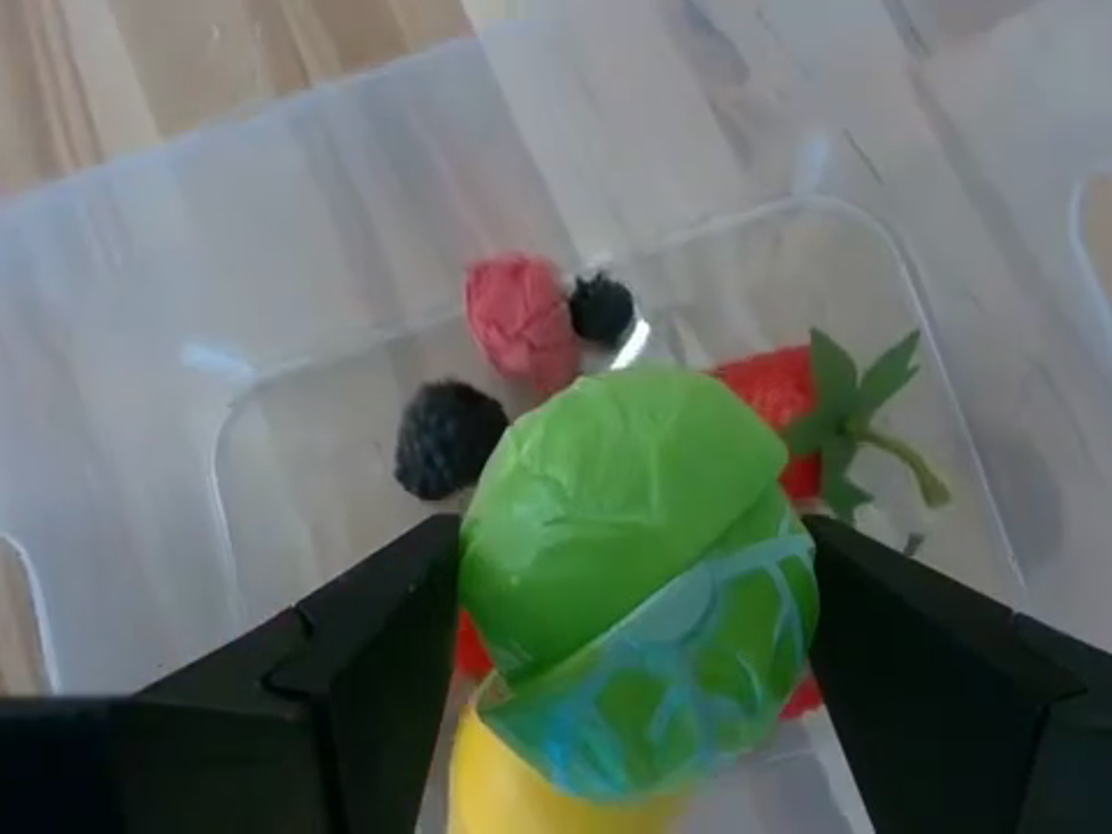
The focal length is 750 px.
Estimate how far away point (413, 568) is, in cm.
8.5
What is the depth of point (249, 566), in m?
0.17
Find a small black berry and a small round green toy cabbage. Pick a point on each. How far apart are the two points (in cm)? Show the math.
Small black berry: at (455, 425), depth ~ 15.2 cm
Small round green toy cabbage: at (640, 582), depth ~ 8.5 cm
Gap across the image ~ 3.6 cm
Depth gap = 15.2 - 8.5 = 6.7 cm
Straight-line distance = sqrt(gap across the image**2 + depth gap**2) = sqrt(3.6**2 + 6.7**2) = 7.6 cm
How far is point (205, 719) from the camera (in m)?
0.04
